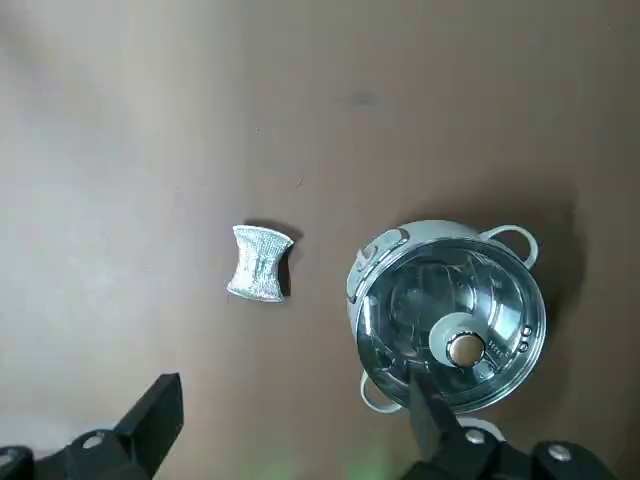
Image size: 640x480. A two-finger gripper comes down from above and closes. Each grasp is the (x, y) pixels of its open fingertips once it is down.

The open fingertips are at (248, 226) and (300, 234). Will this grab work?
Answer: No

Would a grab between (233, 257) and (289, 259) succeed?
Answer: Yes

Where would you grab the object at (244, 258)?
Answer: [[235, 254], [284, 264]]

